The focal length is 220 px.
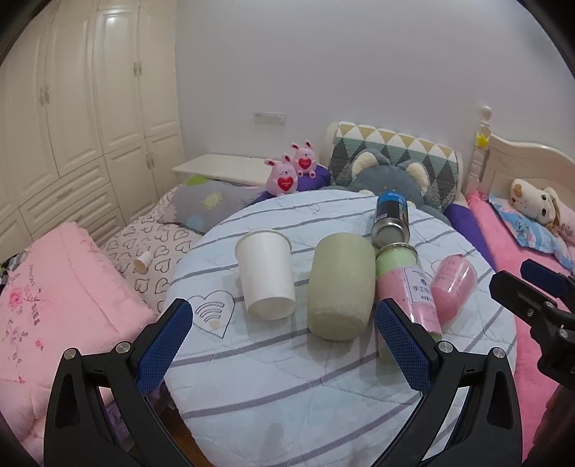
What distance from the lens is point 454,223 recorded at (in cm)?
70.3

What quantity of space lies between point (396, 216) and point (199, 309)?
31.0 cm

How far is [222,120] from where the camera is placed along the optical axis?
1.50 metres

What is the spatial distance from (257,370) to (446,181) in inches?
43.22

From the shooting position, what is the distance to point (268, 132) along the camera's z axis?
54.89 inches

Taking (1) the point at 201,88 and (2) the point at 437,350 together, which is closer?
(2) the point at 437,350

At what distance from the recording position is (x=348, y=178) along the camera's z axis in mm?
961

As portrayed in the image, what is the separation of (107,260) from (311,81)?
1380 millimetres

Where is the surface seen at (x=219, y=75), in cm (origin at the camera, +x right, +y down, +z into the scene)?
(-46.9, -119.3, 128.6)

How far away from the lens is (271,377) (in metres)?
0.18

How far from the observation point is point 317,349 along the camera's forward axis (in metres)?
0.21

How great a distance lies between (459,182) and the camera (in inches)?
31.70

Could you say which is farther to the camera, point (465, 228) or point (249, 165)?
point (249, 165)

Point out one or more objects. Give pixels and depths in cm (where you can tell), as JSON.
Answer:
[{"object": "white cup", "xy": [266, 276], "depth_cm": 22.4}, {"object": "wardrobe doors", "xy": [107, 89]}]

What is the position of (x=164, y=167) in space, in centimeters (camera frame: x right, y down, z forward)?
(-107.1, -62.1, 172.7)

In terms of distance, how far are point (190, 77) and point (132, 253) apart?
1478 mm

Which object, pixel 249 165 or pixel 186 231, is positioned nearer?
pixel 186 231

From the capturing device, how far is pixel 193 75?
1361 mm
